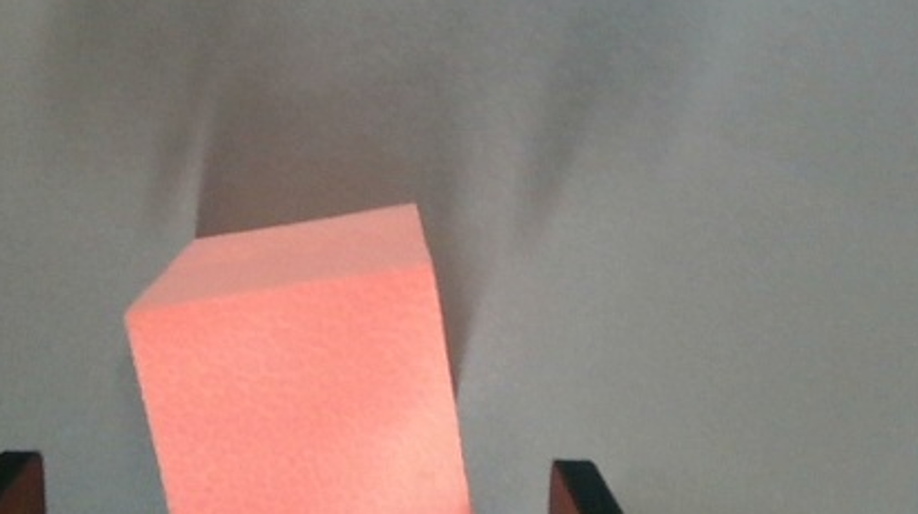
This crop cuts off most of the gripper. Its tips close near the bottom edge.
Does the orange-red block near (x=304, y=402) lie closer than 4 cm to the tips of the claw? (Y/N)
Y
